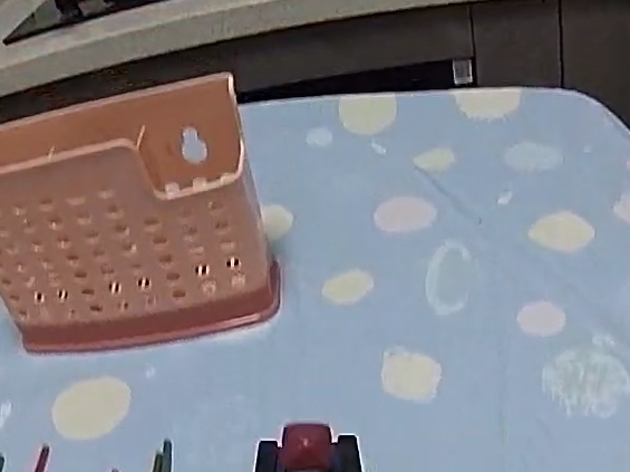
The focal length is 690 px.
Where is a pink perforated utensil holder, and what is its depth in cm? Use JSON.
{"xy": [110, 221], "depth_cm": 38.2}
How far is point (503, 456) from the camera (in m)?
0.33
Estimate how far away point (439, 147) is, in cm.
55.7
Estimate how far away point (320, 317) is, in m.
0.43
